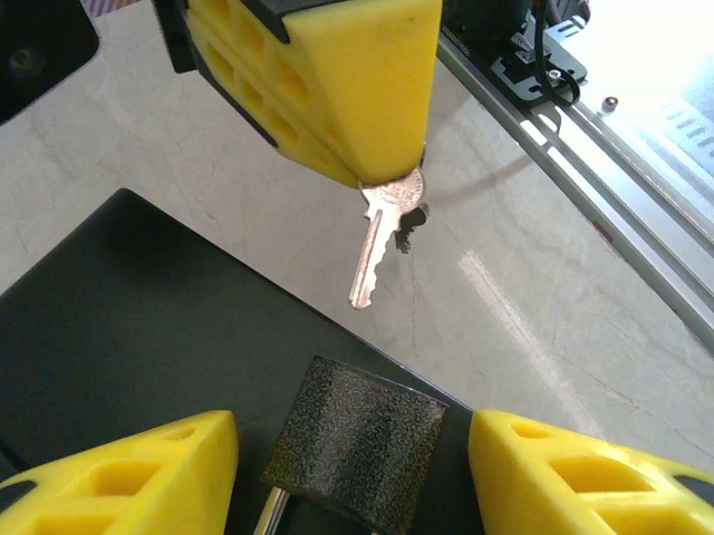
<question>Need depth of the box at (112, 334) from the camera. Answer in centimeters. No need to be exact. Format: JSON</question>
<answer>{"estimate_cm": 12}</answer>
<question>If I'm looking through this camera, how far away is the key at (377, 240) (centimeters)? No need to be exact. Format: JSON</question>
<answer>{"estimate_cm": 10}</answer>
<question>Range to the padlock at (357, 446) (centimeters)? No need to be exact. Format: JSON</question>
<answer>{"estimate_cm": 9}</answer>
<question>How far away does the surface at (201, 469) sit from the point where this was shot (centimeters)? No need to be exact. Format: JSON</question>
<answer>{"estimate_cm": 7}</answer>
<question>Please tell me the depth of the surface at (471, 322) as seen from the camera. Answer in centimeters. No need to be exact. Format: JSON</question>
<answer>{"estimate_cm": 29}</answer>
<question>For this image, determine the depth of the surface at (113, 330). Answer in centimeters. No need to be exact. Format: JSON</question>
<answer>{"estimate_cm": 12}</answer>
<question>is the surface at (253, 178) nearer to camera compared to the surface at (78, 354)
Format: JSON</question>
<answer>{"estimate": false}</answer>
<question>Depth of the surface at (213, 58) from the viewer (centimeters)? No need to be exact. Format: JSON</question>
<answer>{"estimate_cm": 12}</answer>
